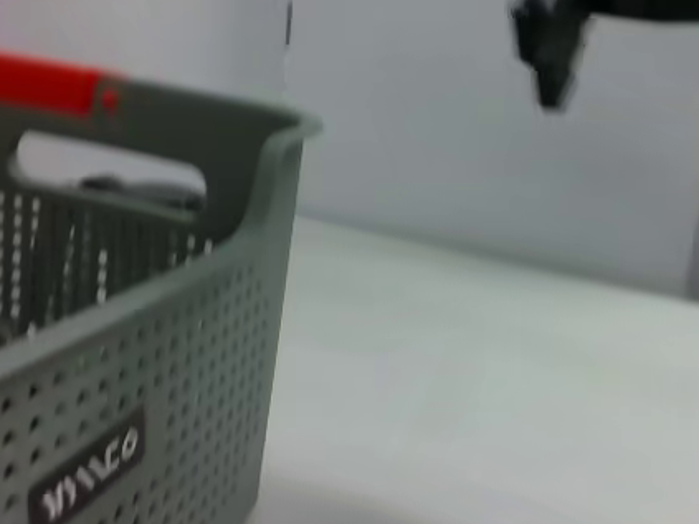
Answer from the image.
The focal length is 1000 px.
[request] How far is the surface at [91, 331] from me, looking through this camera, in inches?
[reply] about 11.4 in
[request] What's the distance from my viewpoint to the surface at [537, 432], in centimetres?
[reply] about 59.0 cm
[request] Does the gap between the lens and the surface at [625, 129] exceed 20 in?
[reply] yes
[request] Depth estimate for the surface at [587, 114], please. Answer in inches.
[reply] about 34.4 in
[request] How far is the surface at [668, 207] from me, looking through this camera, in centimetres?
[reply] about 87.6 cm
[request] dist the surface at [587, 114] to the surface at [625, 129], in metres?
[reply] about 0.035 m
